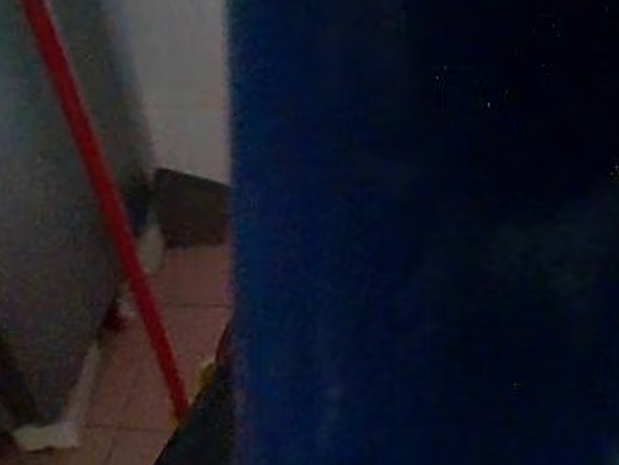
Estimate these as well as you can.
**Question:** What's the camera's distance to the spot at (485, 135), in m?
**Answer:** 0.042 meters

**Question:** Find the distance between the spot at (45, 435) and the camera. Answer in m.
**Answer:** 0.970 meters

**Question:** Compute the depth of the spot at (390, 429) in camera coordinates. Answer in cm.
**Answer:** 5.0 centimeters

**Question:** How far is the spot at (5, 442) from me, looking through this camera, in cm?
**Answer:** 98.9 centimeters

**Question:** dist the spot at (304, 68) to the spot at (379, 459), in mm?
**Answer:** 29 millimeters

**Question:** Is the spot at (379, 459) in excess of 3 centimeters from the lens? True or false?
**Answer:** true

